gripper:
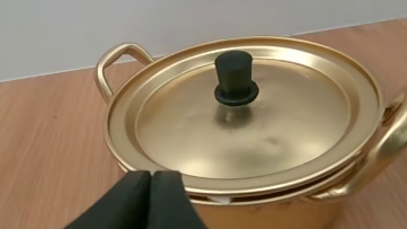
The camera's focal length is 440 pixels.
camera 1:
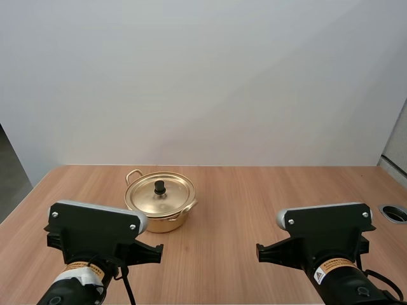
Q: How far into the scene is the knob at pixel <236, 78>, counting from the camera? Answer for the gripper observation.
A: 24.7 centimetres
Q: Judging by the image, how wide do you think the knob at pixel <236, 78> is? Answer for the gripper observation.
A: 1.9 centimetres
